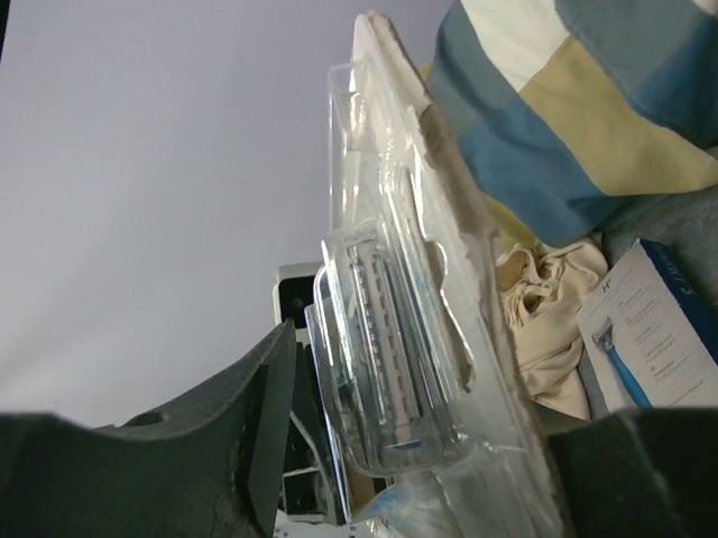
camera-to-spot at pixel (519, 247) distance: 62cm
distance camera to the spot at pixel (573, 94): 40cm
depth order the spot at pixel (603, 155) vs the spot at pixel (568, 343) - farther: the spot at pixel (568, 343)
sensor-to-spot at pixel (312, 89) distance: 71cm
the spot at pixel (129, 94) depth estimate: 70cm
